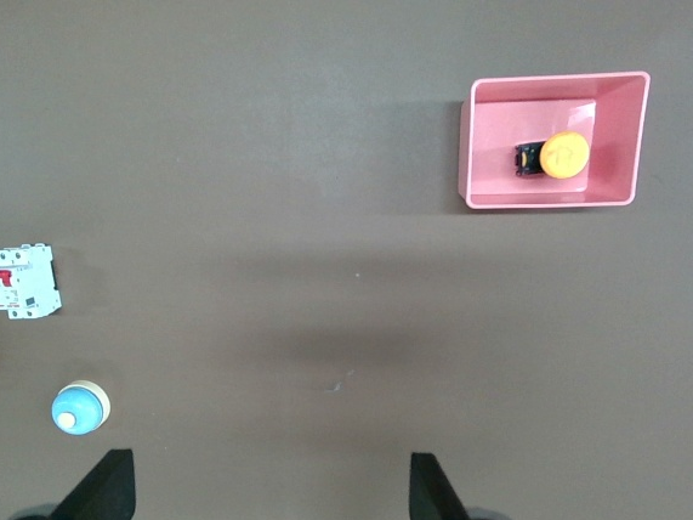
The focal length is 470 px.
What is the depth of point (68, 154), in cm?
51.6
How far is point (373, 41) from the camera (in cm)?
46.2
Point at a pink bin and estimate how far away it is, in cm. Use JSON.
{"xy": [507, 112], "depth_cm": 46.5}
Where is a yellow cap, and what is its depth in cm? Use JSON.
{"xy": [564, 154], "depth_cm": 39.5}
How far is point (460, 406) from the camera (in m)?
0.544
